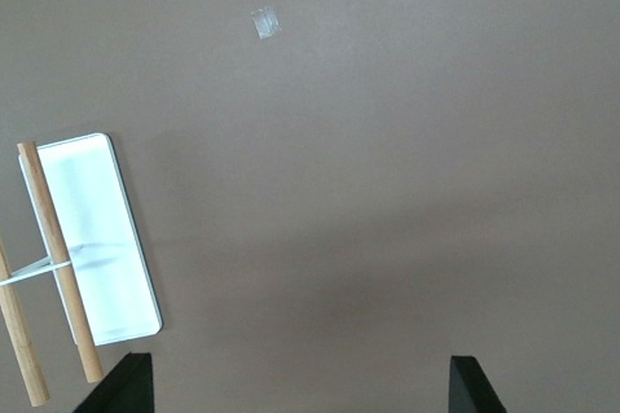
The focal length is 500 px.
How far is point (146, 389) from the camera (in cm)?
14.6
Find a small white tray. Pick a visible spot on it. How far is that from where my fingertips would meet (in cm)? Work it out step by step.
Where the fingertips would meet: at (303, 363), depth ≈ 16.4 cm
Small white tray: at (82, 174), depth ≈ 56.0 cm
Ahead = object depth - fingertip depth = 56.0 - 16.4 = 39.6 cm
Right of the fingertips ≈ -27.4 cm
Down from the fingertips ≈ -6.2 cm
Distance = √(ahead² + right² + down²) = √(39.6² + (-27.4)² + (-6.2)²) = 48.6 cm
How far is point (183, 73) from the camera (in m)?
0.546
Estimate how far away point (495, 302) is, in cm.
56.7
